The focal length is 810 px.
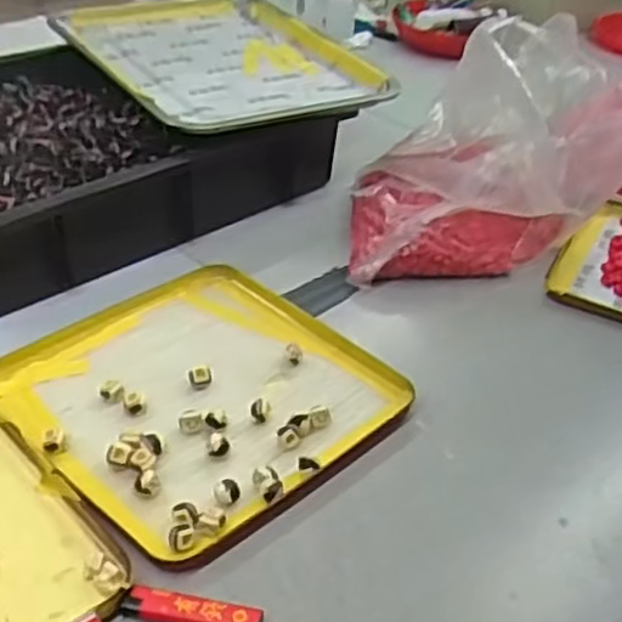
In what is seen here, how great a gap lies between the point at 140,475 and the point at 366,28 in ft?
3.04

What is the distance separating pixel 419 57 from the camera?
119.6 cm

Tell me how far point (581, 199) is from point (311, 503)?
381 mm

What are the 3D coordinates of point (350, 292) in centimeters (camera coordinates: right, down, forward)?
(3.6, -1.6, 72.9)

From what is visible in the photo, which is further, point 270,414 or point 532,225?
point 532,225

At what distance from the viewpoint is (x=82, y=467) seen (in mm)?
535

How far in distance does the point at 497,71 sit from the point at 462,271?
0.17 metres

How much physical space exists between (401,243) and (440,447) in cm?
22.7

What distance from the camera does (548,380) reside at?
0.65 m

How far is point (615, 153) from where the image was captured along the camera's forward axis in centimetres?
70.1

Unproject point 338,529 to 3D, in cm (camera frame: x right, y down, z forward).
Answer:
(1.7, 14.1, 51.1)

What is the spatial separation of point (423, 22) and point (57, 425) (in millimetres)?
854

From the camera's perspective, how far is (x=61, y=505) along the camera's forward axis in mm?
512

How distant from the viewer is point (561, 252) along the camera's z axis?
0.77 m

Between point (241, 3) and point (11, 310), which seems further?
point (241, 3)

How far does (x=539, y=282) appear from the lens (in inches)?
29.17

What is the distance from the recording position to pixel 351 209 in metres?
0.82

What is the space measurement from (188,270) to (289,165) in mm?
158

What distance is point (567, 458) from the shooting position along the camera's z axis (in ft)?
1.81

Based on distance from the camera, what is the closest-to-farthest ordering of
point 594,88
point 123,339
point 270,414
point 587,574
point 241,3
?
point 587,574
point 270,414
point 123,339
point 594,88
point 241,3

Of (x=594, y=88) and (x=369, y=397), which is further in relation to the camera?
(x=594, y=88)

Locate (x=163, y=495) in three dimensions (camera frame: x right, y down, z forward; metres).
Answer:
(-0.097, 0.122, 0.533)

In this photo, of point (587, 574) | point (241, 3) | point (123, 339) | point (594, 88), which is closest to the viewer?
point (587, 574)
